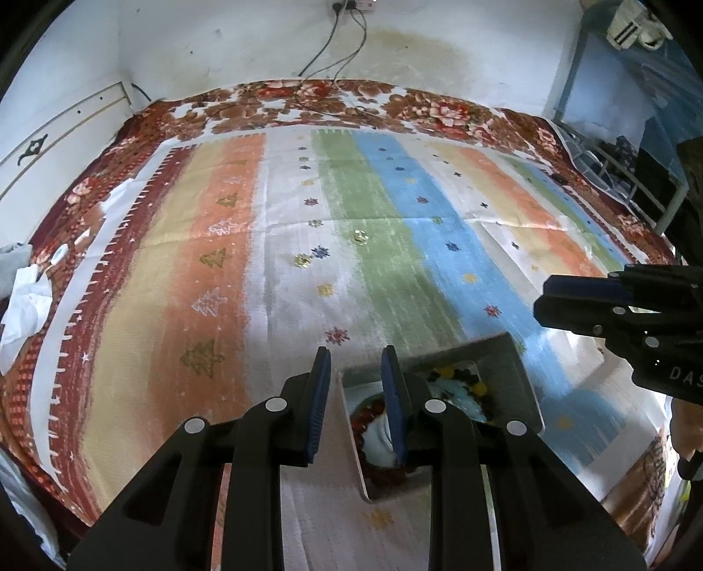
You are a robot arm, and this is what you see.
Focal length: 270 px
### Can you measure pixel (332, 477) to the striped cloth at (220, 264)?
263 millimetres.

### Need the closer of pixel (179, 101) and the striped cloth at (220, 264) to the camera.
The striped cloth at (220, 264).

### Need the camera-distance difference: pixel (179, 139) minus pixel (301, 485).
388 millimetres.

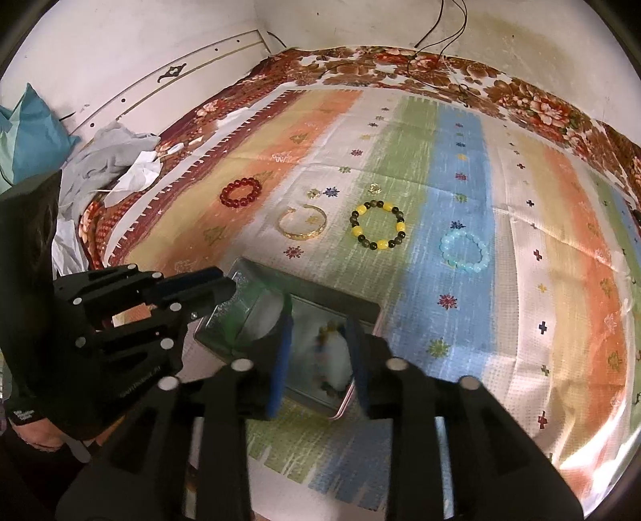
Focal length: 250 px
### Can you measure the metal tray at (332, 294) to pixel (123, 153)?
748 millimetres.

### Need the closer of pixel (449, 361) and pixel (350, 129) to the camera.
Pixel (449, 361).

### Need the camera-distance difference: the metal tray at (332, 294) minus pixel (172, 304).
85 millimetres.

